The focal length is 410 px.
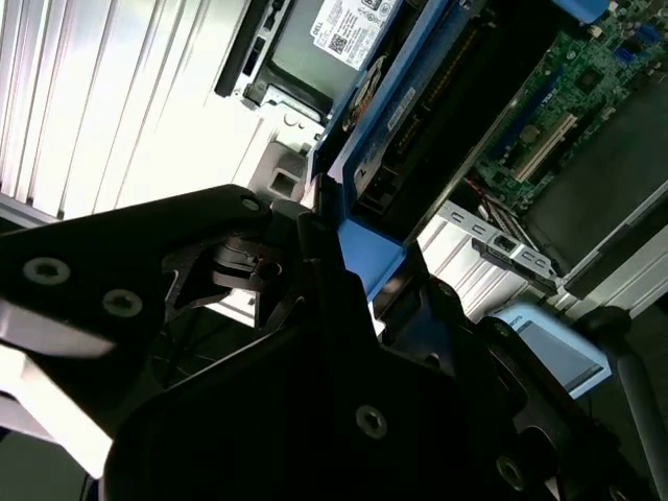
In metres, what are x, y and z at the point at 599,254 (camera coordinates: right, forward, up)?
(0.230, 0.353, -0.005)

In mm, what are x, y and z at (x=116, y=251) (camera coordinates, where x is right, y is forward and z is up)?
(-40, 76, 0)

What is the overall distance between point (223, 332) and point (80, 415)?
5.699 feet

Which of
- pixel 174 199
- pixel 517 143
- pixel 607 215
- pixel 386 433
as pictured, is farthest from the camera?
pixel 517 143

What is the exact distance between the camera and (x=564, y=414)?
0.329ft

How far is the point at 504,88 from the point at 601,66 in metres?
0.401

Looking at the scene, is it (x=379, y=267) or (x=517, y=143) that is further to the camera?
(x=517, y=143)

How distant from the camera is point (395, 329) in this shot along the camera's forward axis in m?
0.128

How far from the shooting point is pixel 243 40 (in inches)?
10.72

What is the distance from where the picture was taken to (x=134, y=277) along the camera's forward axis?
0.241ft

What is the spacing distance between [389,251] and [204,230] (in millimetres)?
59

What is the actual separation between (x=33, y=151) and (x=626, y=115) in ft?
2.195

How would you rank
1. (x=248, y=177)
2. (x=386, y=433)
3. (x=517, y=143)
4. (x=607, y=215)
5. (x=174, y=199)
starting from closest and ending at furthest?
(x=386, y=433) → (x=174, y=199) → (x=607, y=215) → (x=517, y=143) → (x=248, y=177)

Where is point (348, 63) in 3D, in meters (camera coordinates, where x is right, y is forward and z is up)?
(0.011, 0.290, 0.131)

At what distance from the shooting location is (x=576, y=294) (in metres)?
0.371

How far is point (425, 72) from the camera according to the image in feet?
0.406

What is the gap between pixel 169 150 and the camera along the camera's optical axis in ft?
1.610

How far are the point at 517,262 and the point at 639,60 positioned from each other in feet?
0.808

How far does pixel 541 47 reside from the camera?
108 mm

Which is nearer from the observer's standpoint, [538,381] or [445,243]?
[538,381]

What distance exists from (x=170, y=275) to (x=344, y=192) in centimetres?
7.2

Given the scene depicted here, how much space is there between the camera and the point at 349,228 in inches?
4.90

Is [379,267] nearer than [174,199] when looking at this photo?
No
